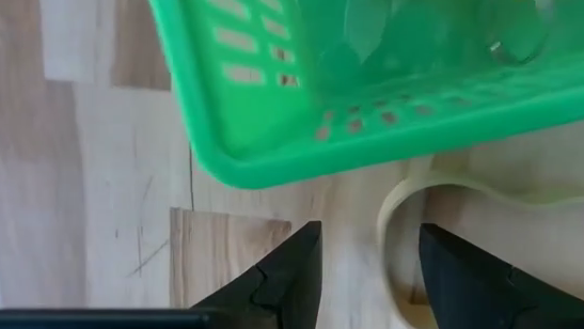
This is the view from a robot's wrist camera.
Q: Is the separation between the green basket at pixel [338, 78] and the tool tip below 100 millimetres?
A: yes
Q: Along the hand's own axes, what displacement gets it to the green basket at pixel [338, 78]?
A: left by 10 millimetres, up by 49 millimetres and forward by 16 millimetres
